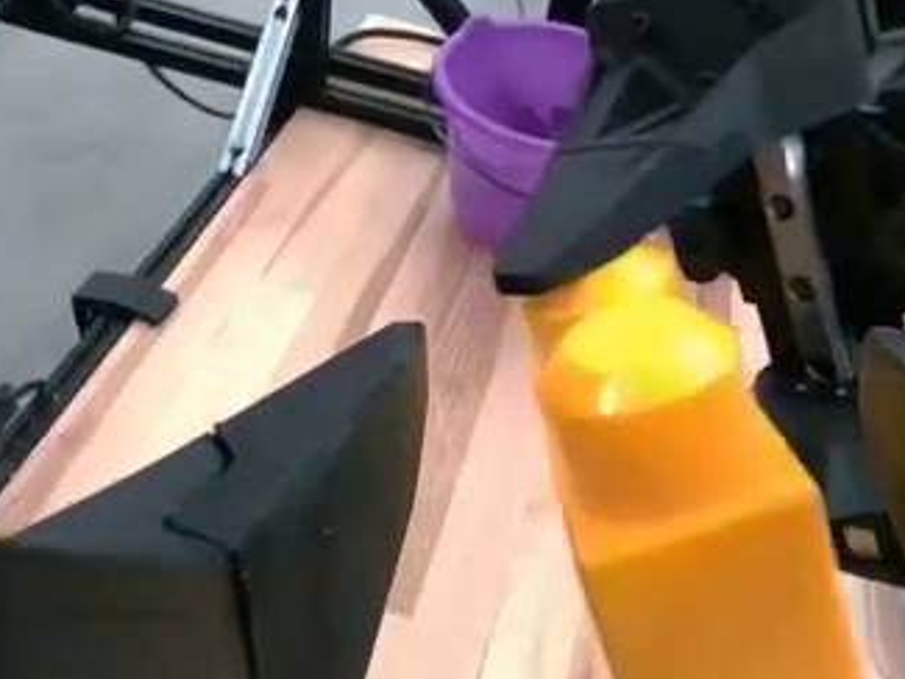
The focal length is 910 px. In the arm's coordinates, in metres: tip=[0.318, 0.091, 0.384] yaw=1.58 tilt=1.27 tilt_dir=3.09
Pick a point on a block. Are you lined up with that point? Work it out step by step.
Block: at (689, 482)
Where the gripper would land if it went straight down: (645, 384)
Offset right in the picture ≈ 0.007 m
Offset up in the picture ≈ -0.008 m
Picture right, in the arm's axes = (cos(yaw), sin(yaw)) = (cos(1.58), sin(1.58)) = (-0.009, 1.000)
Picture up, in the arm's axes = (-sin(yaw), cos(yaw)) = (-1.000, -0.009)
Move = offset right × picture right + offset up × picture up = 0.007 × (-0.009, 1.000) + (-0.008) × (-1.000, -0.009) = (0.008, 0.007) m
Goal = tip + move = (0.318, 0.091) + (0.008, 0.007) = (0.326, 0.098) m
Distance to move = √(0.008² + 0.007²) = 0.011 m
Lined up (within 0.02 m)? 0.011 < 0.02, so yes
